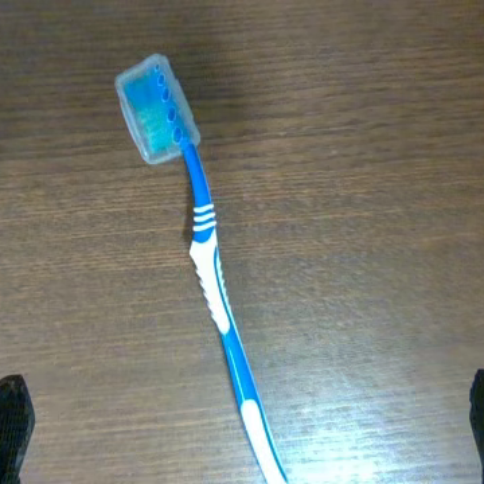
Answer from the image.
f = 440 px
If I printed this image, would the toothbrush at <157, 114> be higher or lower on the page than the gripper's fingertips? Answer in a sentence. The toothbrush at <157, 114> is higher in the image.
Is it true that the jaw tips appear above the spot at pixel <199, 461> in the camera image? Yes.
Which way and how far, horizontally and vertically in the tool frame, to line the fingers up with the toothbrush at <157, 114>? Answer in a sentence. It's 1.2 inches left and 1.8 inches up in the gripper's frame.
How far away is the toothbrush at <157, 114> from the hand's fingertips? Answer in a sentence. That's about 4.4 inches.
